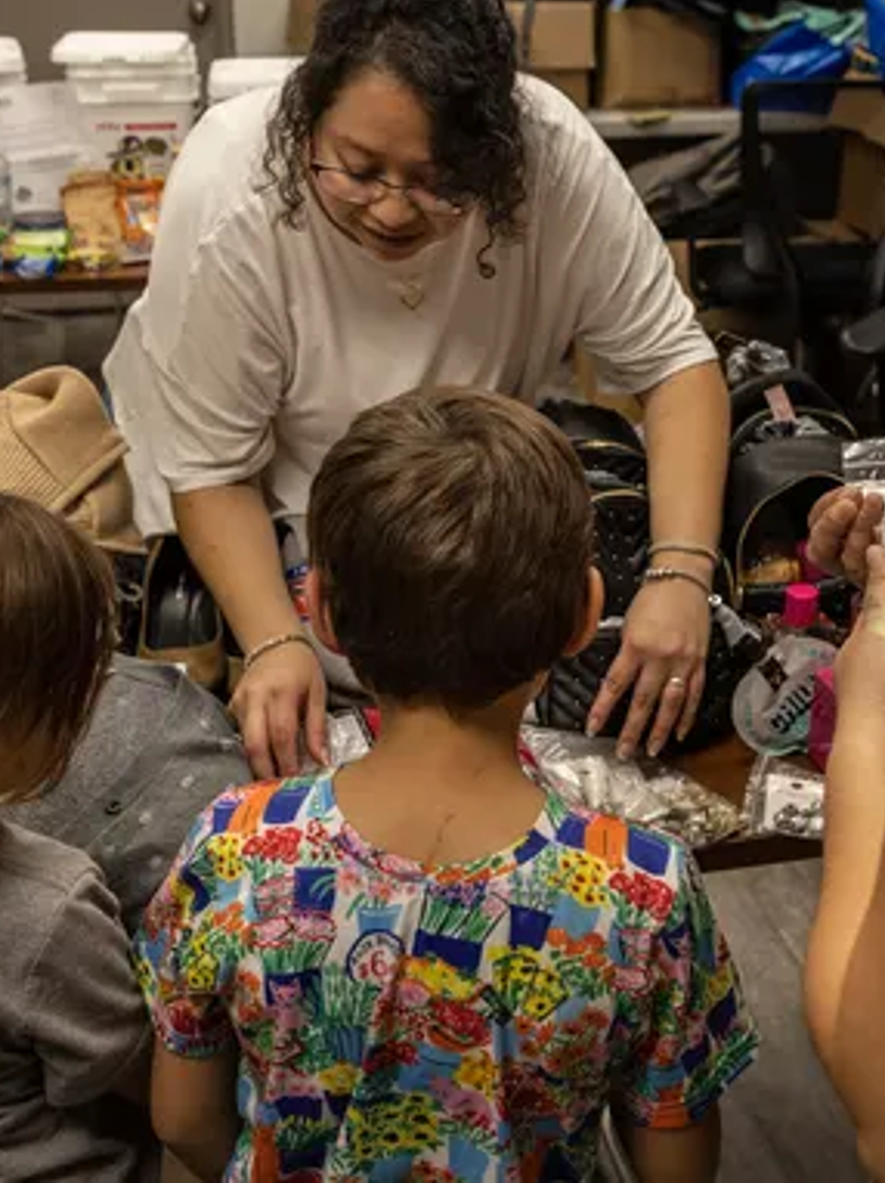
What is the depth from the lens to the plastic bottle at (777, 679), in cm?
154.5
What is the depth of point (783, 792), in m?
1.468
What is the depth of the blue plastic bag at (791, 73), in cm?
435.9
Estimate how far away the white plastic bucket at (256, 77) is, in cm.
318.2
